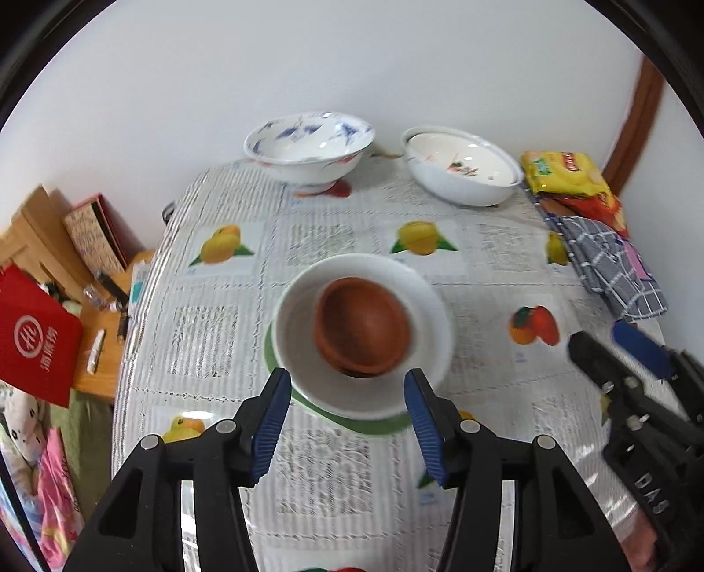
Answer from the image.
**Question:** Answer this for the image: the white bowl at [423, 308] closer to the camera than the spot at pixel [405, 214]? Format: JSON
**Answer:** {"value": true}

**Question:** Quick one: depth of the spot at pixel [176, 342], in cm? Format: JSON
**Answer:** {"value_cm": 24.2}

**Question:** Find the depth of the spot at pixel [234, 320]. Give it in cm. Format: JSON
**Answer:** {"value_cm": 25.7}

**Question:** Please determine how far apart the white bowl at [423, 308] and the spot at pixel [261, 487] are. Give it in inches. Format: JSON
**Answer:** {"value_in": 7.7}

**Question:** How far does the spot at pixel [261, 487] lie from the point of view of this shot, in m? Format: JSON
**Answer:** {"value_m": 0.179}

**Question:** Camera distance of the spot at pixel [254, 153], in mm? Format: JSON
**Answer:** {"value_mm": 285}

